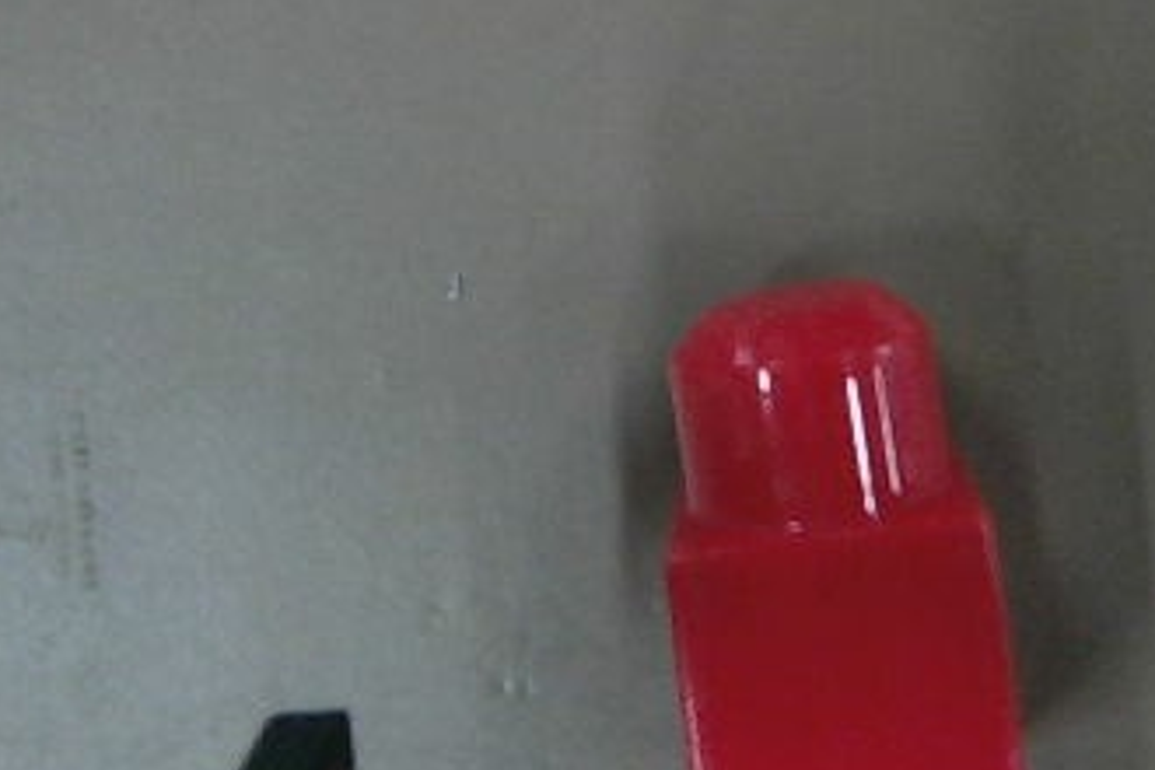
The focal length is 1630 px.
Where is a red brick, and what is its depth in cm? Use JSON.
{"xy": [838, 670], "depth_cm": 15.2}
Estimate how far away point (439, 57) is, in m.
0.181
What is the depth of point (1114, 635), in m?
0.181
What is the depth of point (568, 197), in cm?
18.1
